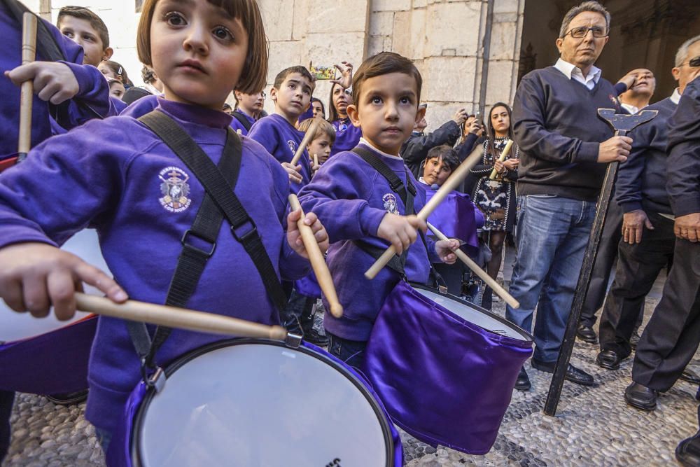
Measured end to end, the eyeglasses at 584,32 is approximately 17 centimetres.
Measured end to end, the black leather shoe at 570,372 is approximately 25 centimetres.
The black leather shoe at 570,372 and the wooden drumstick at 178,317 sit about 167 centimetres from each other.
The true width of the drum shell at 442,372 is 32 centimetres.
